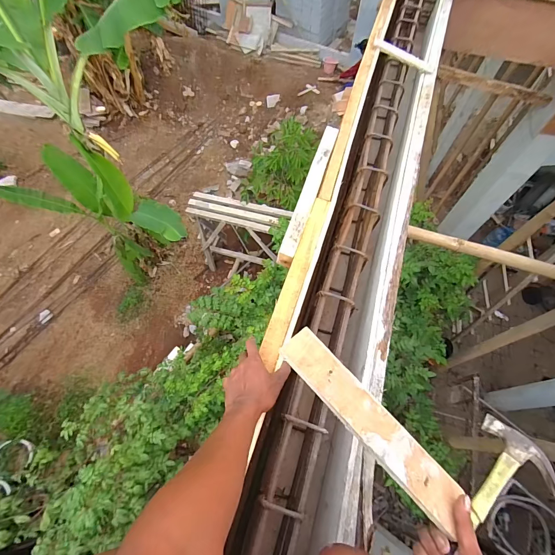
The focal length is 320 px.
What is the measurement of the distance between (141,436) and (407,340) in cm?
151.9

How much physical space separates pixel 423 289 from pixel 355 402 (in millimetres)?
1700

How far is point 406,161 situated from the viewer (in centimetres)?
89.2

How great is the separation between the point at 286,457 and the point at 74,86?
2.525 metres

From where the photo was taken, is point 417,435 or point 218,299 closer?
point 417,435

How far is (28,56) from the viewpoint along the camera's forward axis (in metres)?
1.933

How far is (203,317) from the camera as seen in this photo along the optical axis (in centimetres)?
238.1

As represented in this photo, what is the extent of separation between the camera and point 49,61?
2038 mm

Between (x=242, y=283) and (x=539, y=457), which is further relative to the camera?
(x=242, y=283)

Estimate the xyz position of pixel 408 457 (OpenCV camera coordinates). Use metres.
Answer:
(0.193, 0.265, 0.468)

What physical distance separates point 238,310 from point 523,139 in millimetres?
2063

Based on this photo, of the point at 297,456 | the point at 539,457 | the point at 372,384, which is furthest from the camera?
the point at 297,456

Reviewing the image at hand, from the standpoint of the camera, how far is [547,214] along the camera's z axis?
5.440 ft

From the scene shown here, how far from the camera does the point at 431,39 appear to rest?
3.692ft

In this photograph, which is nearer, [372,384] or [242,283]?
[372,384]

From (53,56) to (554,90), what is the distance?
2.893 m

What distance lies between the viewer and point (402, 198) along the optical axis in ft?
2.745

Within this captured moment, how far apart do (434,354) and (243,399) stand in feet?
6.110

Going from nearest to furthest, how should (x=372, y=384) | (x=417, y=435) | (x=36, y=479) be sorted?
(x=372, y=384) < (x=36, y=479) < (x=417, y=435)

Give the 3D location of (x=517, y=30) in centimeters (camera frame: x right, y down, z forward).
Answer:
(129.1, -132.7, 171.1)

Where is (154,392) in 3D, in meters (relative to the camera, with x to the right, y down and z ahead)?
(-0.766, 0.715, 1.974)

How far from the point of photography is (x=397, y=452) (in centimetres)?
46.6

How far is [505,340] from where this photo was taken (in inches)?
71.53
